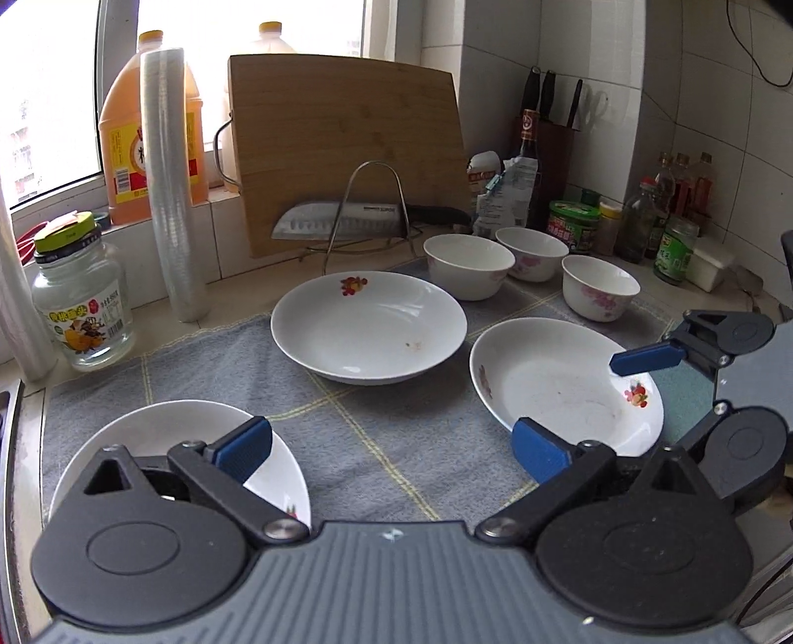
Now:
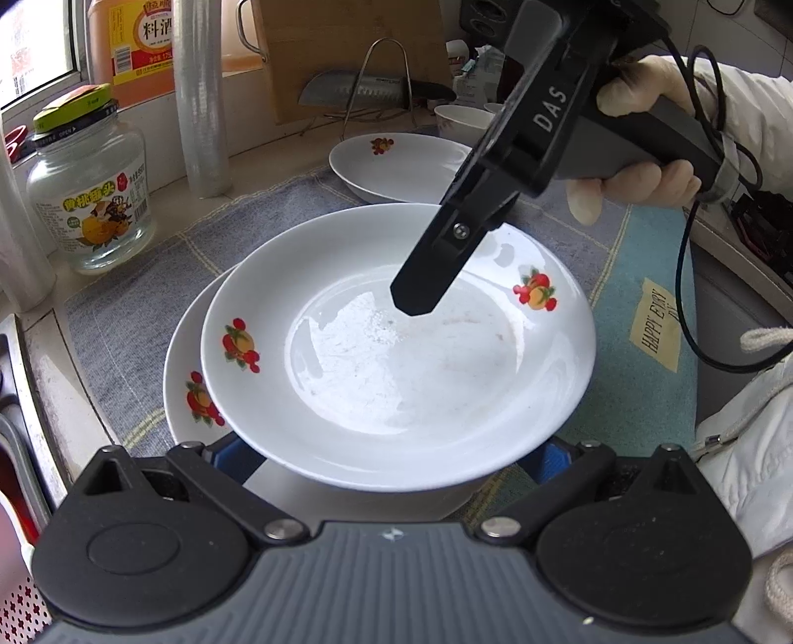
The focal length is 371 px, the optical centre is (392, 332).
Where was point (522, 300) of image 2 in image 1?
hidden
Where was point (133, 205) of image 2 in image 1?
[106, 325]
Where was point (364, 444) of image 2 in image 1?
hidden
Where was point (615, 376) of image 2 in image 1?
hidden
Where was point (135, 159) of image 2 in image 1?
[108, 286]
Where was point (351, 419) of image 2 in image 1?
hidden
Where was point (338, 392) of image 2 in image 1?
hidden
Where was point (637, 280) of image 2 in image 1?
hidden
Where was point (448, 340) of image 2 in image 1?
hidden
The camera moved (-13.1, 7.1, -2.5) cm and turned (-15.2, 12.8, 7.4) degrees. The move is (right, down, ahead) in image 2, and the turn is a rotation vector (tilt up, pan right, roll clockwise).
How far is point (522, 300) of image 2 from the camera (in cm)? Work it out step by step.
Match in image 1: hidden, so can't triangulate
Depth by eye: about 17.9 cm
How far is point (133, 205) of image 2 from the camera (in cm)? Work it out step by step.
Match in image 1: (106, 325)
Lens distortion: too large to triangulate
Depth by eye: about 23.5 cm
